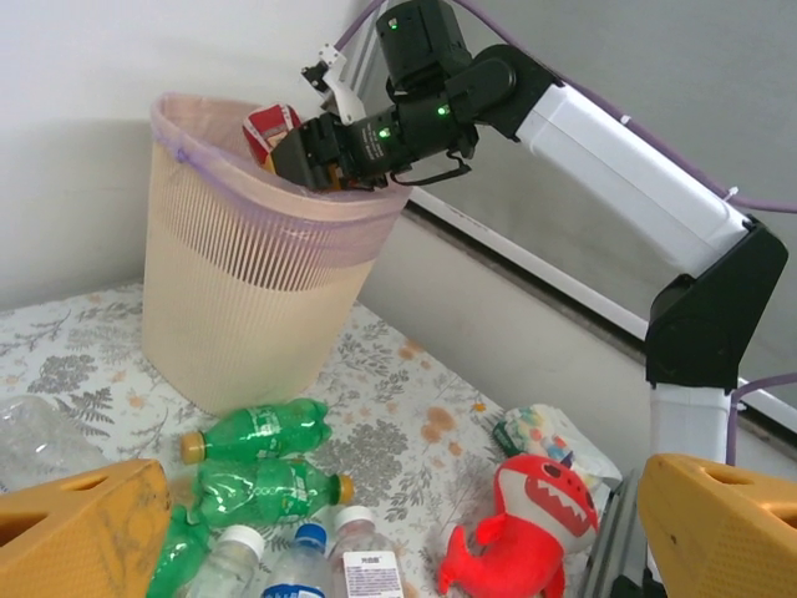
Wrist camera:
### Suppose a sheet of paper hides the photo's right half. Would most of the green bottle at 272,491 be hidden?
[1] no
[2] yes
1

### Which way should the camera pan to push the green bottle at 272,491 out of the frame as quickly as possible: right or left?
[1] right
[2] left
1

